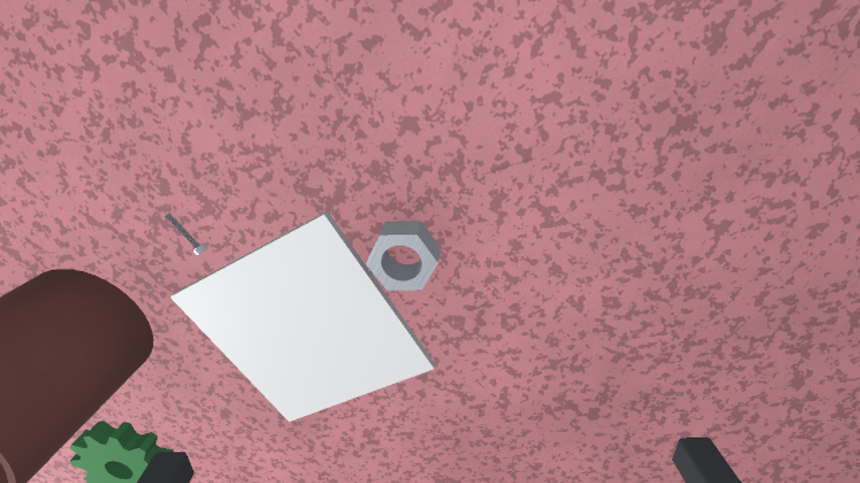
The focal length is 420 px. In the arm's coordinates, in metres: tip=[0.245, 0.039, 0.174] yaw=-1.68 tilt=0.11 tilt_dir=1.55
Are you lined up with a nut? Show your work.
Nut: pixel (397, 270)
Going straight down, the gripper lands at: (453, 238)
Error right in the image ≈ -0.024 m
Error up in the image ≈ -0.013 m
Image right, in the arm's axes = (cos(yaw), sin(yaw)) = (cos(-1.68), sin(-1.68)) = (-0.109, -0.994)
Image up, in the arm's axes = (-sin(yaw), cos(yaw)) = (0.994, -0.109)
Move = error right × image right + error up × image up = -0.024 × (-0.109, -0.994) + (-0.013) × (0.994, -0.109) = (-0.010, 0.025) m
New position = tip + move = (0.245, 0.039) + (-0.010, 0.025) = (0.235, 0.064) m
Distance to move = √((-0.010)² + 0.025²) = 0.027 m
Lined up (within 0.02 m)? 0.027 ≥ 0.02, so no
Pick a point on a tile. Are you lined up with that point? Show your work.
Tile: pixel (305, 321)
Going straight down, the gripper lands at: (453, 238)
Error right in the image ≈ -0.069 m
Error up in the image ≈ -0.044 m
Image right, in the arm's axes = (cos(yaw), sin(yaw)) = (cos(-1.68), sin(-1.68)) = (-0.109, -0.994)
Image up, in the arm's axes = (-sin(yaw), cos(yaw)) = (0.994, -0.109)
Move = error right × image right + error up × image up = -0.069 × (-0.109, -0.994) + (-0.044) × (0.994, -0.109) = (-0.036, 0.073) m
New position = tip + move = (0.245, 0.039) + (-0.036, 0.073) = (0.209, 0.112) m
Distance to move = √((-0.036)² + 0.073²) = 0.081 m
Lined up (within 0.02 m)? 0.081 ≥ 0.02, so no
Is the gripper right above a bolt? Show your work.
Bolt: pixel (187, 235)
Going straight down, the gripper lands at: (453, 238)
Error right in the image ≈ -0.116 m
Error up in the image ≈ 0.000 m
Image right, in the arm's axes = (cos(yaw), sin(yaw)) = (cos(-1.68), sin(-1.68)) = (-0.109, -0.994)
Image up, in the arm's axes = (-sin(yaw), cos(yaw)) = (0.994, -0.109)
Move = error right × image right + error up × image up = -0.116 × (-0.109, -0.994) + 0.000 × (0.994, -0.109) = (0.013, 0.115) m
New position = tip + move = (0.245, 0.039) + (0.013, 0.115) = (0.258, 0.154) m
Distance to move = √(0.013² + 0.115²) = 0.116 m
Lined up (within 0.02 m)? 0.116 ≥ 0.02, so no
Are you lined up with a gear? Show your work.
Gear: pixel (113, 448)
Going straight down, the gripper lands at: (453, 238)
Error right in the image ≈ -0.197 m
Error up in the image ≈ -0.138 m
Image right, in the arm's axes = (cos(yaw), sin(yaw)) = (cos(-1.68), sin(-1.68)) = (-0.109, -0.994)
Image up, in the arm's axes = (-sin(yaw), cos(yaw)) = (0.994, -0.109)
Move = error right × image right + error up × image up = -0.197 × (-0.109, -0.994) + (-0.138) × (0.994, -0.109) = (-0.116, 0.211) m
New position = tip + move = (0.245, 0.039) + (-0.116, 0.211) = (0.129, 0.250) m
Distance to move = √((-0.116)² + 0.211²) = 0.241 m
Lined up (within 0.02 m)? 0.241 ≥ 0.02, so no
